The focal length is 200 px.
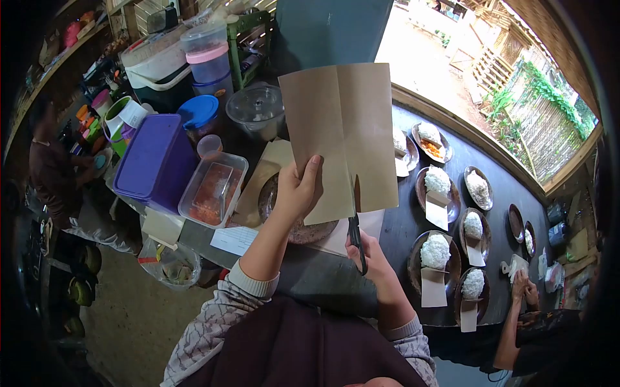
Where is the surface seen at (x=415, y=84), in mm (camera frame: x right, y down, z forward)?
(1477, -1402, 2180)

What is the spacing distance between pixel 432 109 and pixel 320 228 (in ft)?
2.25

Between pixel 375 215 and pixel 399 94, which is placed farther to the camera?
pixel 399 94

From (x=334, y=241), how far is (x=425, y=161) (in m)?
0.39

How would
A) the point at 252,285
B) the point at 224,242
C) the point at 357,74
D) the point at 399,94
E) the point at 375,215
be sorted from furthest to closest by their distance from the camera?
the point at 399,94
the point at 375,215
the point at 224,242
the point at 252,285
the point at 357,74

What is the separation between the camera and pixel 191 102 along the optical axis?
47.8 centimetres

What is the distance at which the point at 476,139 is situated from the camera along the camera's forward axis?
657 millimetres

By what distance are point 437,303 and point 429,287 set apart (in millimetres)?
49

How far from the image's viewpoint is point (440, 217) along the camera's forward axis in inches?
18.02

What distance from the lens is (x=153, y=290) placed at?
0.89 meters

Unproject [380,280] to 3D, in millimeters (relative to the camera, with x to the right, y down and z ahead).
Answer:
(136, 175, 322)

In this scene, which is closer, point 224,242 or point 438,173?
point 224,242

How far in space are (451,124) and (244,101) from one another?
82.5 centimetres

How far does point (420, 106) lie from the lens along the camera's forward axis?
0.68 metres

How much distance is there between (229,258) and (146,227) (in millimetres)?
258

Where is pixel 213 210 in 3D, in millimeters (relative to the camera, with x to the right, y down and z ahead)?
(-206, 53, 400)

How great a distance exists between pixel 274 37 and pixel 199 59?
377mm

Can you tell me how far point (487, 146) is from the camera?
65.3 cm

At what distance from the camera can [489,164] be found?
624 mm

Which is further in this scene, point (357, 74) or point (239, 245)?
point (239, 245)

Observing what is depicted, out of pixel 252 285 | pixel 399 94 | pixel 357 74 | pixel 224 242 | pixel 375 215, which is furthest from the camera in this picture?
pixel 399 94

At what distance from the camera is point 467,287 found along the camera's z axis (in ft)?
1.18

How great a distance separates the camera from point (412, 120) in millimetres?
675
